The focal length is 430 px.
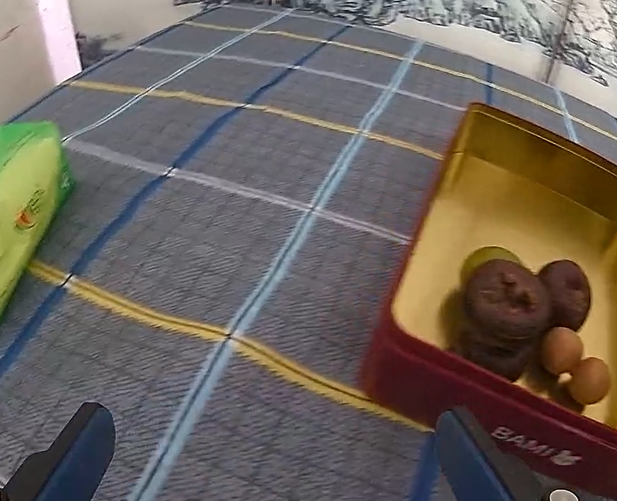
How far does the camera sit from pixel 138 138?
12.37 inches

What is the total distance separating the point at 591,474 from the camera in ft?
0.47

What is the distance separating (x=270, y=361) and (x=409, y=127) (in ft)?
0.83

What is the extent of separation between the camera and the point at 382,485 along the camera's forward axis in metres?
0.16

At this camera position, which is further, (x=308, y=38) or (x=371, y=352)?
(x=308, y=38)

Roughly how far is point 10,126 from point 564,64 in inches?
30.11

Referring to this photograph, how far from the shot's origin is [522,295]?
164 millimetres

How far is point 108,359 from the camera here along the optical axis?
0.596 feet

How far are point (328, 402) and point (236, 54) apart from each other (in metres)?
0.41

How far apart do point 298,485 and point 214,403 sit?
5.0cm

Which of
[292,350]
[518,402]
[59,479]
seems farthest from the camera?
[292,350]

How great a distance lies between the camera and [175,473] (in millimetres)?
150

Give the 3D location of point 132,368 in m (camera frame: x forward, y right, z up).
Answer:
(0.180, -0.080, -0.053)

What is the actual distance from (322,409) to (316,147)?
0.20 metres

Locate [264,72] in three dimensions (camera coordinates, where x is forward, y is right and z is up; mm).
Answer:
(416, -42, 183)

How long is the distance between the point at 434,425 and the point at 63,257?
21.8 cm

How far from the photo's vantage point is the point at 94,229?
0.24m

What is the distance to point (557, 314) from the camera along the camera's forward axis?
0.20 metres

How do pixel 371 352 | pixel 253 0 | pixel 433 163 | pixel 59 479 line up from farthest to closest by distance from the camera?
pixel 253 0 > pixel 433 163 > pixel 371 352 > pixel 59 479

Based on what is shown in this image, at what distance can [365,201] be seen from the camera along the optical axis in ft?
0.92

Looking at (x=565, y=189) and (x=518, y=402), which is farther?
(x=565, y=189)

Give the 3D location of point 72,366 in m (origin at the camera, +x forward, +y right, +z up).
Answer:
(0.176, -0.111, -0.053)

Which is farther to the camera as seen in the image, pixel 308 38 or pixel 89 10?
pixel 89 10
